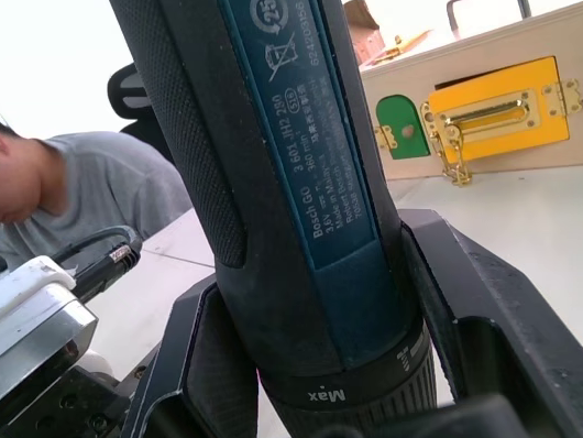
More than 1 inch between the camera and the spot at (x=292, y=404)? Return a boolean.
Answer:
true
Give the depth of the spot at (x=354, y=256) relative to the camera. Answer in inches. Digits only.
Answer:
3
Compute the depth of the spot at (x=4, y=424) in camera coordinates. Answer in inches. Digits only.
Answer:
5
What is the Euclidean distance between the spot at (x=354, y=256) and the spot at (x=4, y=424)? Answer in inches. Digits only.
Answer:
5
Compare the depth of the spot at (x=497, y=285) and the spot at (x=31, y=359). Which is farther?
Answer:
spot at (x=31, y=359)
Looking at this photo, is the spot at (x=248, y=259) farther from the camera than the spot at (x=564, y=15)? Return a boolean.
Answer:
false
